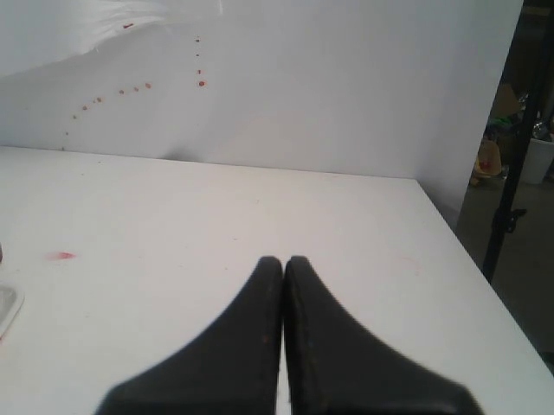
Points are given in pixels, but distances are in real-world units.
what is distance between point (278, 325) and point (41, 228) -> 499 mm
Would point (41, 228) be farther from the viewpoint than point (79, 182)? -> No
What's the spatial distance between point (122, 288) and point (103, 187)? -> They're about 239 mm apart.
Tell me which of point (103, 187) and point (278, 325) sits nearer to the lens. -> Point (278, 325) is closer.
